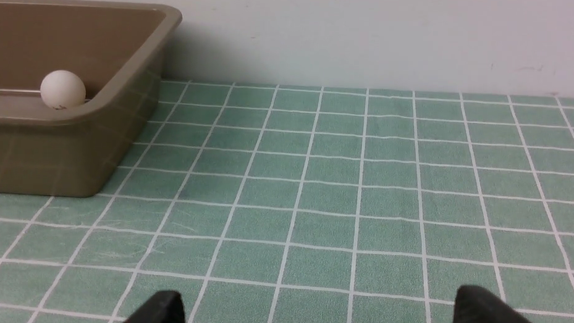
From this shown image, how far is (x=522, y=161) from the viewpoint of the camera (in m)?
0.481

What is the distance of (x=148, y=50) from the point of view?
1.523 ft

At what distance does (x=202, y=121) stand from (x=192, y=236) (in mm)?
173

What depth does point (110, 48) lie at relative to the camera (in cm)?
57.1

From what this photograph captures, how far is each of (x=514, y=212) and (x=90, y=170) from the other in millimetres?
325

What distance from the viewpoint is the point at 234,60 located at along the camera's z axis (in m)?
0.612

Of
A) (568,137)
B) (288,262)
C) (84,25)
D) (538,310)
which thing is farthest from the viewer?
(84,25)

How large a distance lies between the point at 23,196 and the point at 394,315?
0.303m

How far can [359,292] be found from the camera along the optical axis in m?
0.358

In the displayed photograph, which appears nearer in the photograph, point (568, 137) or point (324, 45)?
point (568, 137)

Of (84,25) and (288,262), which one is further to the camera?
(84,25)

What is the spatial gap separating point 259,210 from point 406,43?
10.14 inches

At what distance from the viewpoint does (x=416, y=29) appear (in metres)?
0.565

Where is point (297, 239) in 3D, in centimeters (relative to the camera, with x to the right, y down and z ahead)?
(0.8, 5.6, 40.2)

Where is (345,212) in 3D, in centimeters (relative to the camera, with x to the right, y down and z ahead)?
(4.5, 3.9, 42.7)

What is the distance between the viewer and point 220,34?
599mm

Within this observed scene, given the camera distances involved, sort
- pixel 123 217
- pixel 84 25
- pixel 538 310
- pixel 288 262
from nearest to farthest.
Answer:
pixel 538 310 < pixel 288 262 < pixel 123 217 < pixel 84 25

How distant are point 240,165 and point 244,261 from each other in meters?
0.121

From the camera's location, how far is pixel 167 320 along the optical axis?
101 mm

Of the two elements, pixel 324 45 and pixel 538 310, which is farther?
pixel 324 45

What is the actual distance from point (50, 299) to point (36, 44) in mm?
312

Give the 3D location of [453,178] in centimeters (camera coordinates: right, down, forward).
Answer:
(13.8, 1.4, 46.1)

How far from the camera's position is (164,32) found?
498 mm
